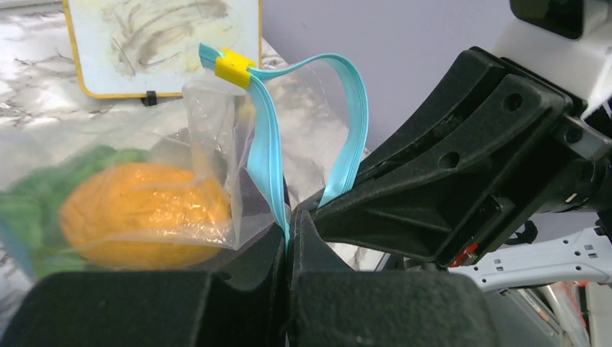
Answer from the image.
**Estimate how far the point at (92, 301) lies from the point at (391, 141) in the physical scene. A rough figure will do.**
15 centimeters

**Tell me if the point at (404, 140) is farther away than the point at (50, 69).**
No

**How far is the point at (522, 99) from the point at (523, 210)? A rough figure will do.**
5 centimeters

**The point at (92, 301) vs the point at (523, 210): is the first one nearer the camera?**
Yes

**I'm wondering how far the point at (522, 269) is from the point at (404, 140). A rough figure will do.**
38 centimeters

